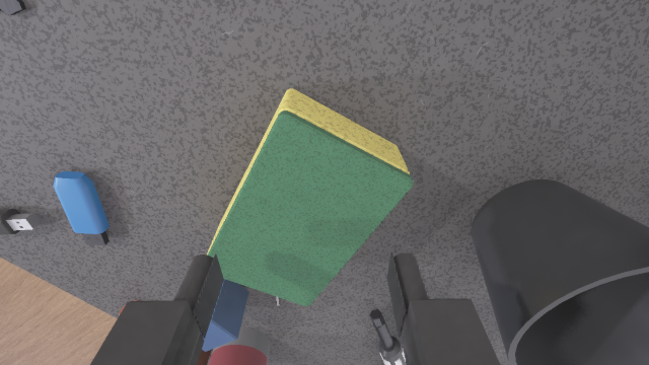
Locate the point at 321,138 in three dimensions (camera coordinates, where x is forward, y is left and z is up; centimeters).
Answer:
(12.5, 0.1, 1.8)

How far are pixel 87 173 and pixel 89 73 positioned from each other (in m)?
0.060

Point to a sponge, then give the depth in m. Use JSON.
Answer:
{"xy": [307, 201], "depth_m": 0.142}

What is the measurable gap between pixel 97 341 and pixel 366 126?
2180mm

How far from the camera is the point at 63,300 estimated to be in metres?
1.510

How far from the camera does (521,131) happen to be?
164 mm

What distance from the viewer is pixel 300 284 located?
173mm

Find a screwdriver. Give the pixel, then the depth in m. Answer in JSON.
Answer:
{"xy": [387, 344], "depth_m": 0.246}

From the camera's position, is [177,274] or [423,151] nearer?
[423,151]

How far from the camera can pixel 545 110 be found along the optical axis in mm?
158

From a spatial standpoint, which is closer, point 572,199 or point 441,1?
point 441,1

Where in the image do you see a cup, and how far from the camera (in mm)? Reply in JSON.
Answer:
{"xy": [558, 262], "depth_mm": 128}

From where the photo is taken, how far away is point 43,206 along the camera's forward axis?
188 mm

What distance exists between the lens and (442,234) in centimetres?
20.3

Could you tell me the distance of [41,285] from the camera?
144.8 centimetres

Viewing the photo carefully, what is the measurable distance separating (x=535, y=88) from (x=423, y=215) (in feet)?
0.292

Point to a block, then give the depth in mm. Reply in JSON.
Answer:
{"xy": [226, 315], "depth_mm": 201}

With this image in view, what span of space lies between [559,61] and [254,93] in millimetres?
145

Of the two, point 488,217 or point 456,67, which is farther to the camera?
point 488,217

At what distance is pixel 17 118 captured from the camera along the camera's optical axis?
0.158 meters

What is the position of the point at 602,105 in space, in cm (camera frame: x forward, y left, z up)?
(15.7, -14.0, 3.9)

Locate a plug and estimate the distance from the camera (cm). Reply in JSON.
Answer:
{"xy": [82, 206], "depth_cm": 17.6}
